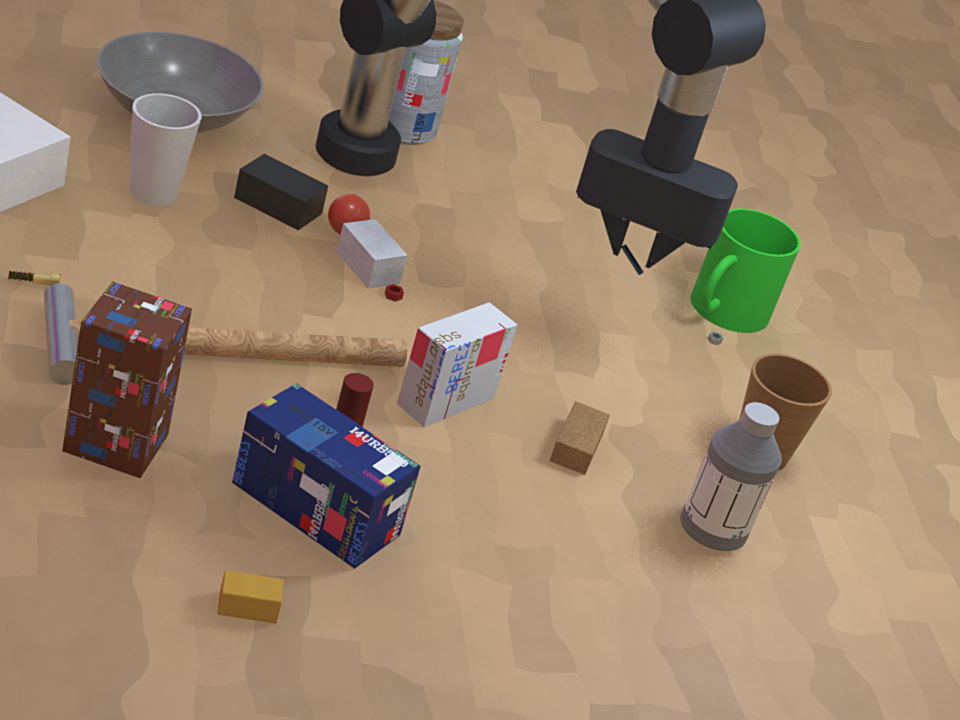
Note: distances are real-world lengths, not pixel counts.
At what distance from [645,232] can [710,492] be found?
0.503 meters

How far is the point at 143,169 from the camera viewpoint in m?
1.765

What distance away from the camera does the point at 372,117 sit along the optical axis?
191.0cm

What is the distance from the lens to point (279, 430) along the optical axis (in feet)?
4.717

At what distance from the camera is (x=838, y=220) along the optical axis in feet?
6.955

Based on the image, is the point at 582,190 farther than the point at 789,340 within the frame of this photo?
No

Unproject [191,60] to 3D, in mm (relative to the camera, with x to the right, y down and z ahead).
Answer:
(-315, -327, 1989)

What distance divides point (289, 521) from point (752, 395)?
0.453 m

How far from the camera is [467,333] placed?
1.592m

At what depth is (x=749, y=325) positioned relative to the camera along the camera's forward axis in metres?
1.867

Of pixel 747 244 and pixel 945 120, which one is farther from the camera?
pixel 945 120

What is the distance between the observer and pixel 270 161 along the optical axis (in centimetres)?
184.5

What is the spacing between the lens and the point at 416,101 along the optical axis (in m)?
1.975

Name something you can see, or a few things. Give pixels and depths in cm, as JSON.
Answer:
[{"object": "block", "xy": [371, 253], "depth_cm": 175.5}, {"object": "box", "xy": [456, 364], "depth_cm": 158.9}]

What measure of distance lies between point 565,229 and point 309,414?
1.865ft

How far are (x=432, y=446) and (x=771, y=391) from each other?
0.309m

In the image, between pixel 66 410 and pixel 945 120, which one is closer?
pixel 66 410

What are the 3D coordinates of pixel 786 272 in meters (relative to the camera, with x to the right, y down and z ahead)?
(0.310, -0.089, 1.844)
